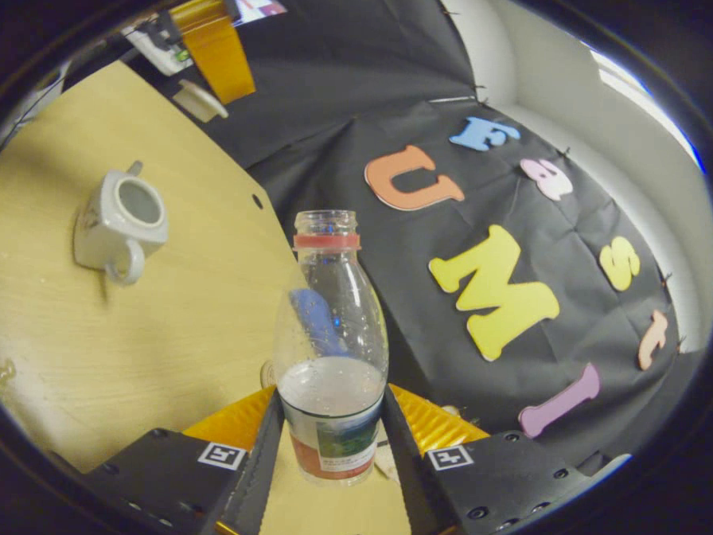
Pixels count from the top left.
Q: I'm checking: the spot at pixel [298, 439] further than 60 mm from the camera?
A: Yes
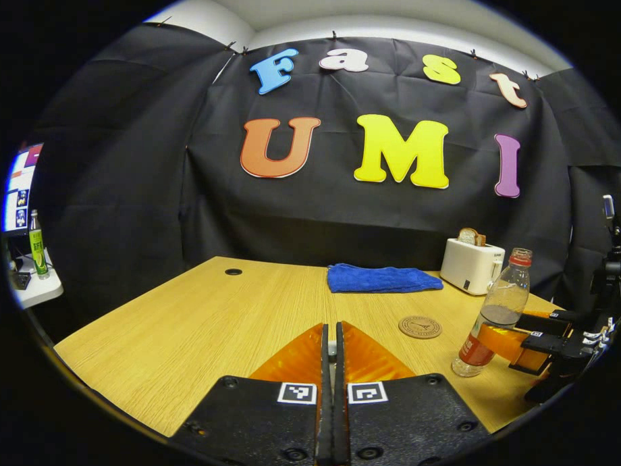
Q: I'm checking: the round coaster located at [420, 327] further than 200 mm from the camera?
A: Yes
